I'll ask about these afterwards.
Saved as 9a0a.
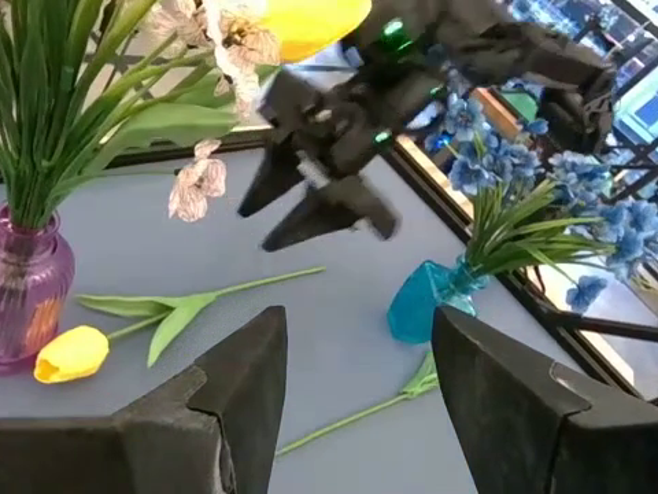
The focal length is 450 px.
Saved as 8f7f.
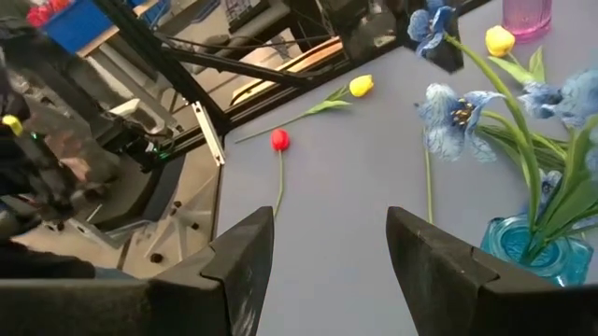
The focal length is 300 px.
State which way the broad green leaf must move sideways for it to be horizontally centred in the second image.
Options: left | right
left
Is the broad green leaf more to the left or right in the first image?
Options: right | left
left
